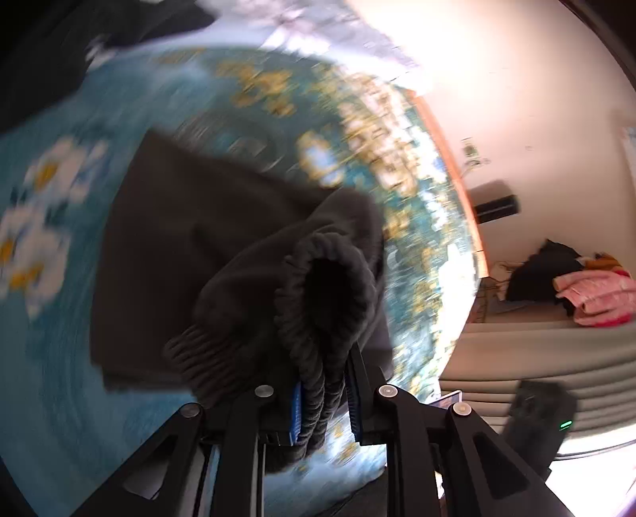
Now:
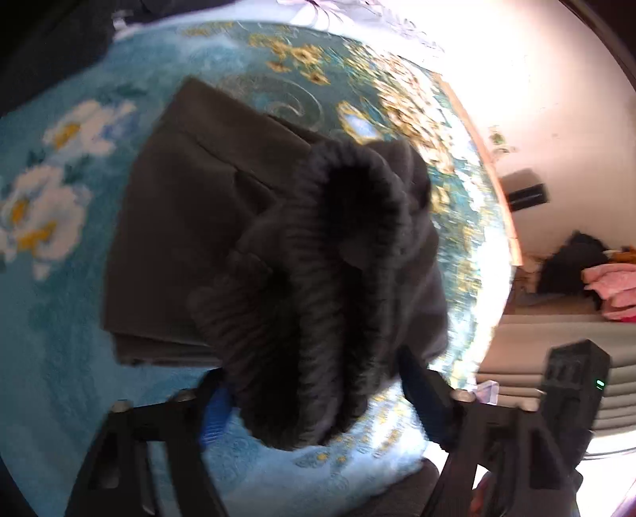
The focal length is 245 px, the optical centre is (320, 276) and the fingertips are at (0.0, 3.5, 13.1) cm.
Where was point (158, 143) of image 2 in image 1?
[126, 201]
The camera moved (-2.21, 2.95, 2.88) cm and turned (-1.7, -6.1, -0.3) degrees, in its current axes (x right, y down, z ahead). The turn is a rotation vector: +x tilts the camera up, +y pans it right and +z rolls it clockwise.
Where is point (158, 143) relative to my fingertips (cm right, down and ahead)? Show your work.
In image 1: (126, 201)
Lens distortion: too large to triangulate
Depth by eye ≈ 14.1 cm
Right of the camera ≈ -12.8 cm
Down from the camera ≈ -10.6 cm
From the fingertips = (right, down, depth) − fingertips = (-12.8, -10.6, 14.1) − (0.0, 3.5, 13.1) = (-12.8, -14.1, 1.0) cm
Would the fingertips close on that exact spot? no
